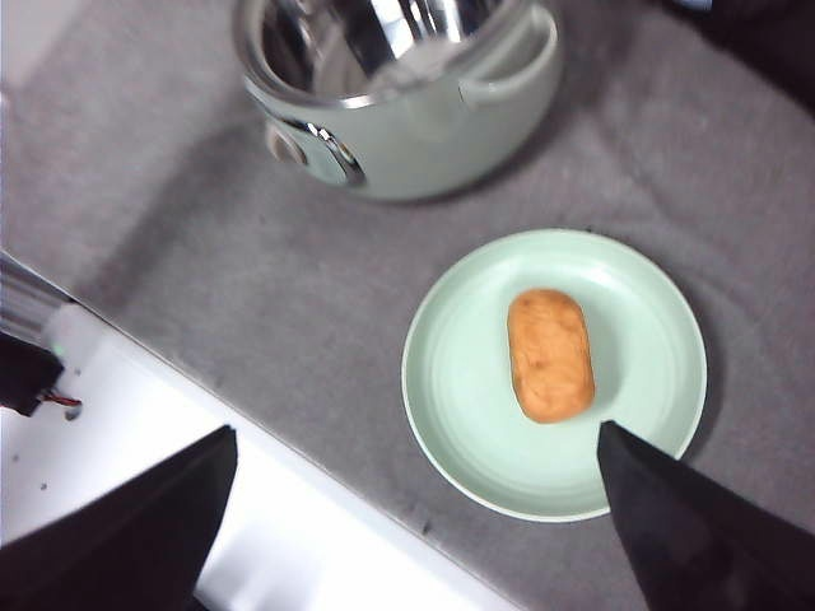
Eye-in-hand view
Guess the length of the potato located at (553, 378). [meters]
0.088 m
